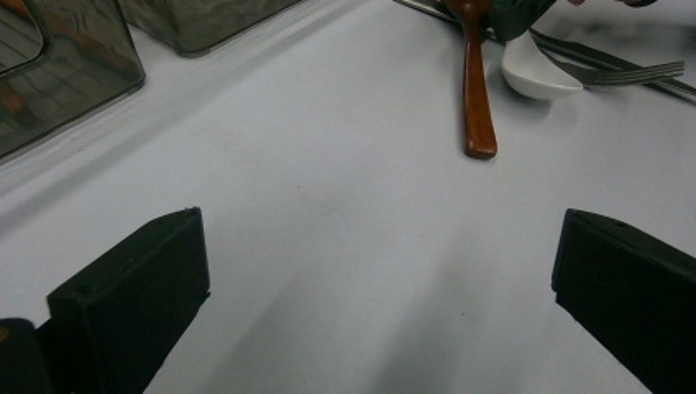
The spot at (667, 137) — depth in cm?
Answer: 20.4 cm
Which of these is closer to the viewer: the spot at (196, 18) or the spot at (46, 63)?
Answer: the spot at (46, 63)
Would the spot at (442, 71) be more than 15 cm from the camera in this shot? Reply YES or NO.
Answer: YES
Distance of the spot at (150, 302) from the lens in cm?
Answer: 6.3 cm
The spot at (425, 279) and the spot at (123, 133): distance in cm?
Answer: 14.6 cm
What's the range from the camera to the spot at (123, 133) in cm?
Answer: 15.9 cm
